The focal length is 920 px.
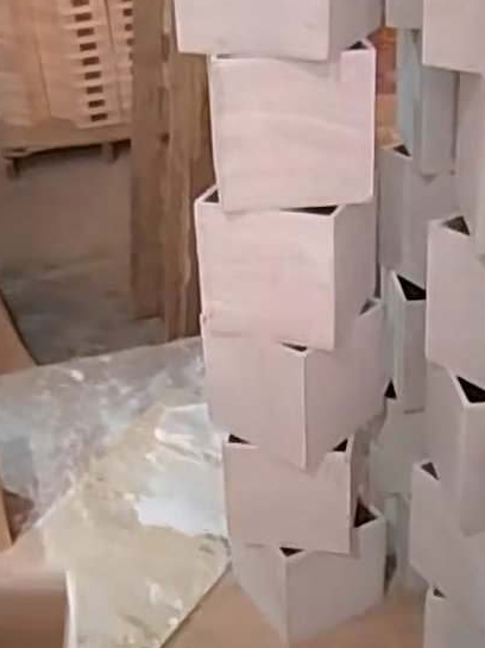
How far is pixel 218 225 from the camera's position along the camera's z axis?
69.1cm

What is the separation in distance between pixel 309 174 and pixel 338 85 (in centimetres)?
6.5

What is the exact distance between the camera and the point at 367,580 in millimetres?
856

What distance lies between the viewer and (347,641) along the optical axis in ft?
2.768

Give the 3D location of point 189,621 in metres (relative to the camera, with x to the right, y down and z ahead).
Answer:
(-0.051, 0.286, 0.877)

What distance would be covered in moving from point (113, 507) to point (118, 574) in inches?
4.44

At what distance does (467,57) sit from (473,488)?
29.1 centimetres

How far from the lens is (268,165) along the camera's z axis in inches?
25.82

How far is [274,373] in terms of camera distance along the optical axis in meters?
0.721

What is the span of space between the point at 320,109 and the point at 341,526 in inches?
13.96

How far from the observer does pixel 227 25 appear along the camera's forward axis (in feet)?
2.015

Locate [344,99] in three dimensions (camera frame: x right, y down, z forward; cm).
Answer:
(7.1, -15.5, 63.8)

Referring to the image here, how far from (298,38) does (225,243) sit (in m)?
0.163

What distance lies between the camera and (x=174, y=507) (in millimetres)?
1023

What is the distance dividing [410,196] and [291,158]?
146 mm

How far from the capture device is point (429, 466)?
2.413ft

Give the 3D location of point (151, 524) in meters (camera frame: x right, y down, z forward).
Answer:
(-0.099, 0.220, 1.002)

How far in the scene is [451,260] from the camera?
0.620 m
